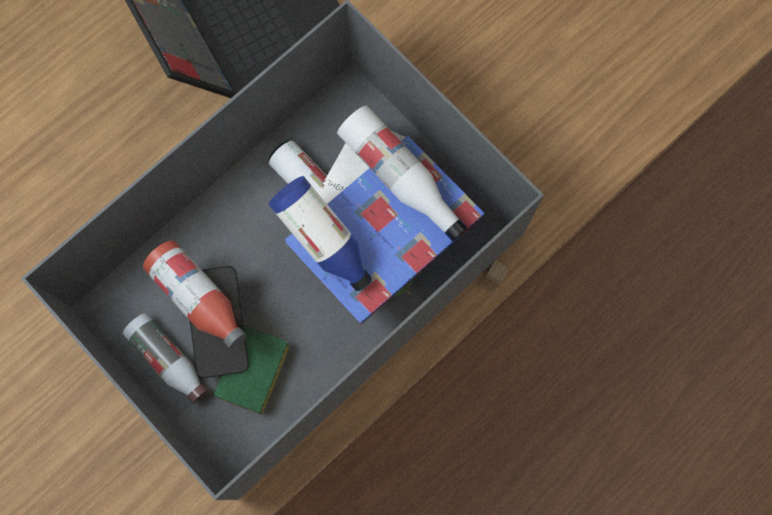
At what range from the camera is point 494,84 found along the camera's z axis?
1.74m

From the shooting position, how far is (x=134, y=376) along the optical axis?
64.34 inches

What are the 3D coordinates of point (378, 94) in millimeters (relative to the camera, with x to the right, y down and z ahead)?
(-12, -264, 1735)

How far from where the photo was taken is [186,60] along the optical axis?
5.295ft

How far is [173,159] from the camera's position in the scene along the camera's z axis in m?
1.51

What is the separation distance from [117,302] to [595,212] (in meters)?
0.76

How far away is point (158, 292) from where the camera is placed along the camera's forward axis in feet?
5.46

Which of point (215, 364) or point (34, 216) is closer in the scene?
point (215, 364)

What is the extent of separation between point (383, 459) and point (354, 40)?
935 mm

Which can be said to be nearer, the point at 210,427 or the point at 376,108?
the point at 210,427

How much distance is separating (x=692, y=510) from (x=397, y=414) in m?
0.63

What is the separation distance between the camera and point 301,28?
1.75m

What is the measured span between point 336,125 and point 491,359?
74.0cm

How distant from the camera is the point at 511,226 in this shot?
1473mm

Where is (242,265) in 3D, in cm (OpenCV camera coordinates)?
(-22.4, 1.3, 167.2)

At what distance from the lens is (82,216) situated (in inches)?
66.67

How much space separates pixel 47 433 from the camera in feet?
5.31

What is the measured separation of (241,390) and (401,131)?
48.5 centimetres

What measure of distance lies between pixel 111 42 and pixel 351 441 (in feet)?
2.50

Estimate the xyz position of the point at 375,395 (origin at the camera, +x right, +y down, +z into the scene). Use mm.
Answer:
(-17, 210, 1630)

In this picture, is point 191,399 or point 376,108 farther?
point 376,108
